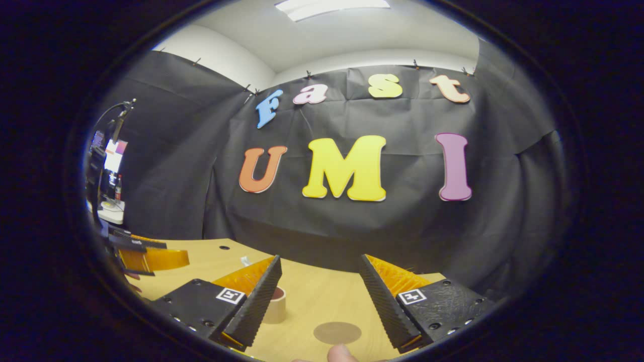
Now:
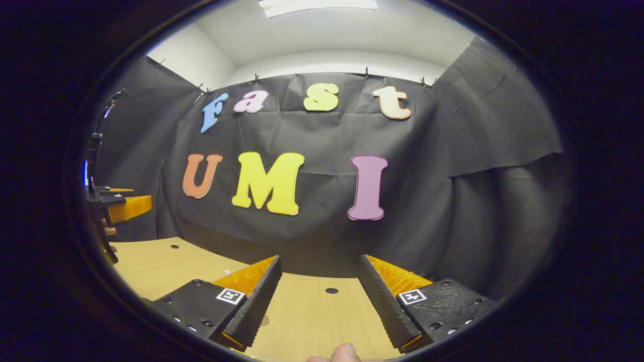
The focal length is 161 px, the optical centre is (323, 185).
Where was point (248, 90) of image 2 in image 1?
[304, 85]
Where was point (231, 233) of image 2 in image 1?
[301, 228]
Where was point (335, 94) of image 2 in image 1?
[396, 83]
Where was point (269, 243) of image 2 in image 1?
[350, 235]
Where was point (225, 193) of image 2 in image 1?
[294, 184]
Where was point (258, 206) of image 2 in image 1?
[337, 194]
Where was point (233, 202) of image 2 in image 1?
[304, 193]
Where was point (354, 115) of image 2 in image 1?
[421, 101]
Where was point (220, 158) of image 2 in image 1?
[285, 149]
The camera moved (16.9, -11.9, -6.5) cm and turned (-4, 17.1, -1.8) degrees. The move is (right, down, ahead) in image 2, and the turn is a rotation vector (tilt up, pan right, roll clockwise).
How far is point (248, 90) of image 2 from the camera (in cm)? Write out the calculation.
Match in image 1: (304, 85)
Lens distortion: too large to triangulate
Depth ~ 92.5 cm
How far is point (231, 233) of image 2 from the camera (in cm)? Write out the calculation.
Match in image 1: (301, 228)
Lens distortion: too large to triangulate
Depth ~ 69.1 cm
